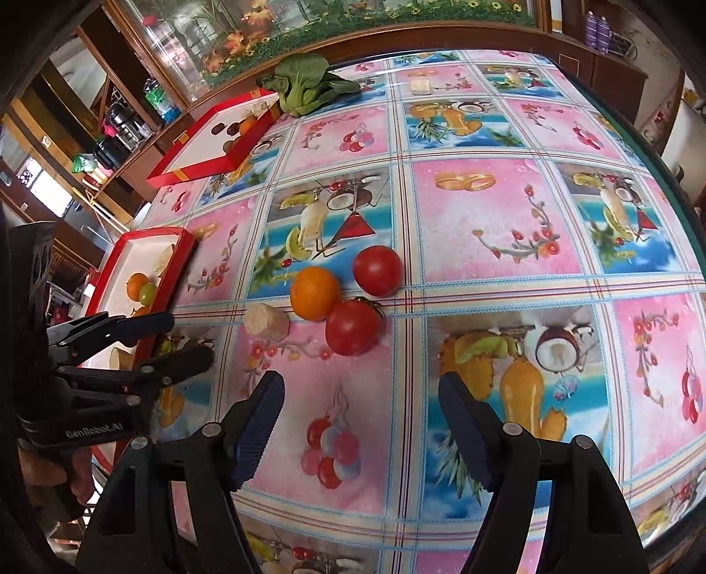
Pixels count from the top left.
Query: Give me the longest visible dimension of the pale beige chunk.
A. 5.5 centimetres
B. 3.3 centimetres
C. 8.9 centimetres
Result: B
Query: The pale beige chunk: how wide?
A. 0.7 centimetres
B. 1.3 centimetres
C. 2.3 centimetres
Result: C
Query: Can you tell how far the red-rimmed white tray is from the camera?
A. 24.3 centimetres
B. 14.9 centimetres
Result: A
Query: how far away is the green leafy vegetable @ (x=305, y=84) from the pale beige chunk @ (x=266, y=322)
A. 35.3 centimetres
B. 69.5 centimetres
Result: A
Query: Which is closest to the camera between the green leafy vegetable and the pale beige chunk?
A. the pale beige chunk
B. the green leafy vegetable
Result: A
